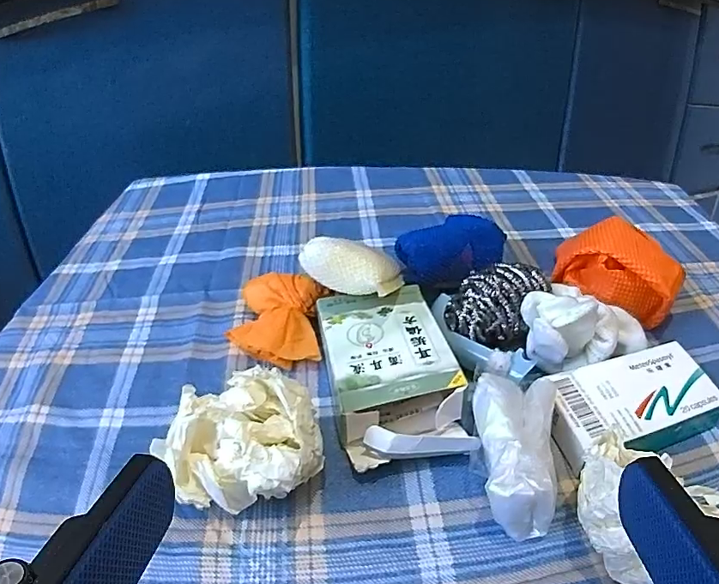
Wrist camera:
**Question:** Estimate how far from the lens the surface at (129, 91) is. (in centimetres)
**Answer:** It's about 54.9 cm away.

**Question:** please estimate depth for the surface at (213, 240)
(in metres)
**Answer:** Its depth is about 0.398 m.

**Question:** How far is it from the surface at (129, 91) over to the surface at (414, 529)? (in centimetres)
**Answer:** Roughly 56.6 cm.

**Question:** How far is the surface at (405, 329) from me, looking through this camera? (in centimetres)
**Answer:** I'd estimate 25.9 cm.

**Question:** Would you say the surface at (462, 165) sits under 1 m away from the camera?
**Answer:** yep

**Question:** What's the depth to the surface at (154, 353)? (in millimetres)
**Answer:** It's about 291 mm away.

